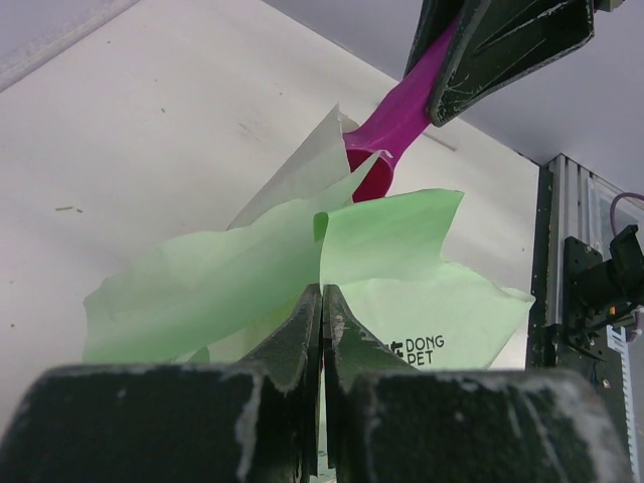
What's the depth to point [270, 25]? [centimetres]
65 cm.
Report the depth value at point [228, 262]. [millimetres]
195 mm.
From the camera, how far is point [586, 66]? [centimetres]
64 cm.
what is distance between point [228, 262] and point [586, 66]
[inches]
28 in.
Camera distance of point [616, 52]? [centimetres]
62 cm.
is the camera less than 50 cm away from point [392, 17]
No.
